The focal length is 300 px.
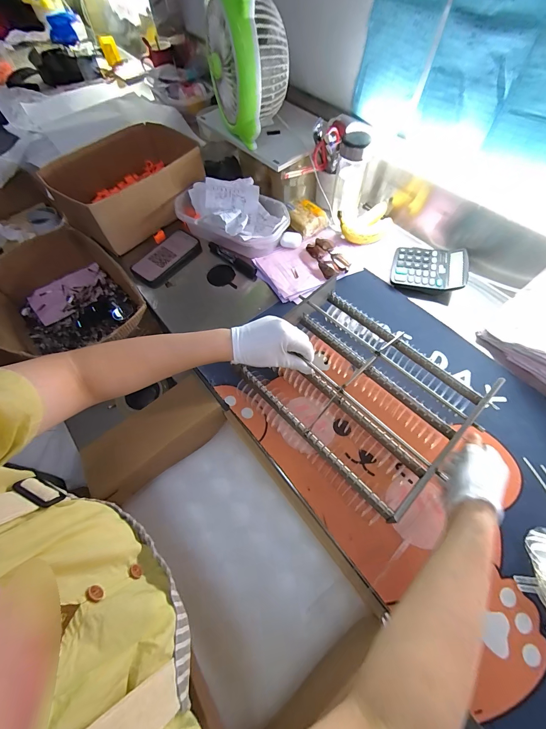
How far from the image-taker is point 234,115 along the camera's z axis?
63.0 cm

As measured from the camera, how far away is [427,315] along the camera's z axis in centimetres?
61.6

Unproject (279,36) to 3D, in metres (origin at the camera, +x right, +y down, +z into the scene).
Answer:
(0.012, -0.595, 0.543)

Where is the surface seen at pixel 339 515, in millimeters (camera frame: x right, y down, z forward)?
(98, 221, 440)

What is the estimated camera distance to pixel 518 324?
1.961 feet

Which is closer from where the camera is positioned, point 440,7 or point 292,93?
point 440,7

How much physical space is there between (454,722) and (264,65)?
2.966 feet

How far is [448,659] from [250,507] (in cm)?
34.1

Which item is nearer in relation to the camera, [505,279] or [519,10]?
[519,10]

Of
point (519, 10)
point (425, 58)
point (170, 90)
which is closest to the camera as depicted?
point (519, 10)

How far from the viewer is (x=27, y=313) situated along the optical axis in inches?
31.43

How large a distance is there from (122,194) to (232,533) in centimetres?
70.9

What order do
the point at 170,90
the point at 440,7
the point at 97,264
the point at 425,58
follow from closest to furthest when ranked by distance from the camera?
the point at 440,7
the point at 425,58
the point at 97,264
the point at 170,90

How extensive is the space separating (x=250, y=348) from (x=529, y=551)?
0.47 m

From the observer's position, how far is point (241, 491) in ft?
1.78

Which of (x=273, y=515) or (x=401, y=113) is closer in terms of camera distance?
(x=273, y=515)

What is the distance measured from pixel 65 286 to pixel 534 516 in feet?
3.69

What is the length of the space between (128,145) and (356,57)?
1.952ft

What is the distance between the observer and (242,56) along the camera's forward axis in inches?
23.56

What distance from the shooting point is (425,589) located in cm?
29.5

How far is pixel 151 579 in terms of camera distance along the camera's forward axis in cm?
28.3

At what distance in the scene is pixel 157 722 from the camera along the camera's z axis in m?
0.20

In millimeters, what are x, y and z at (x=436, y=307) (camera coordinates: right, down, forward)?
(356, -125, 650)
